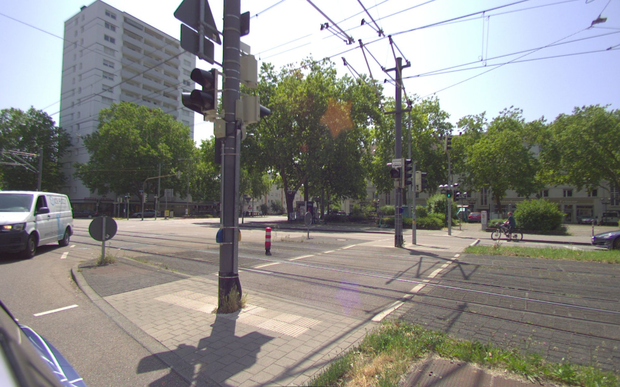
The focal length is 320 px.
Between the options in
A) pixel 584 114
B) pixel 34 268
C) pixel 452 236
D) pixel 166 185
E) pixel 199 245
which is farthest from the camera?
pixel 166 185

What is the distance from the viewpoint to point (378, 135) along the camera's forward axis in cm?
5803

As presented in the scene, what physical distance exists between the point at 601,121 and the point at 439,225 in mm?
33406

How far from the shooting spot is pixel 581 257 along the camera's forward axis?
9541 millimetres

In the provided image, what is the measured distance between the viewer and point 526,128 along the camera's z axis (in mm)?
47348

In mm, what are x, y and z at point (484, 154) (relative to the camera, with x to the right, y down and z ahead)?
(26604, -5389, 47667)

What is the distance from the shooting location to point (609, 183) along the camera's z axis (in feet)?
173

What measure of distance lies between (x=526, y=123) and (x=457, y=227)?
29.2m

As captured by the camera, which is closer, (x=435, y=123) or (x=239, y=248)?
(x=239, y=248)

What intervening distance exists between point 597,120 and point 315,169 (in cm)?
3987

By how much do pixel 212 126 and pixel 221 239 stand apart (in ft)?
43.7

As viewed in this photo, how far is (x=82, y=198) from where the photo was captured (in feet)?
229

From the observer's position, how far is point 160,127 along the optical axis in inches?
2369

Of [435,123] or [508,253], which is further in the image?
[435,123]

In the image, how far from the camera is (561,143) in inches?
1805

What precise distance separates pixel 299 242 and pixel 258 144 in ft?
74.7

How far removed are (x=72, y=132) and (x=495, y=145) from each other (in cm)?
8580

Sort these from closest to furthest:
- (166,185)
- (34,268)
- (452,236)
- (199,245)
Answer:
1. (34,268)
2. (199,245)
3. (452,236)
4. (166,185)

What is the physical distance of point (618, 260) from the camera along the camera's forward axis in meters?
9.03

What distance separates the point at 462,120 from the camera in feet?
183

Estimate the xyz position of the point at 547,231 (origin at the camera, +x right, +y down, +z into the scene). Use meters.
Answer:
(17.23, 2.68, 22.93)

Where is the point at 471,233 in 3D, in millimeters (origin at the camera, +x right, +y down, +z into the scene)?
(12479, 2979, 24175)

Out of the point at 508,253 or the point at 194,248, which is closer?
the point at 508,253
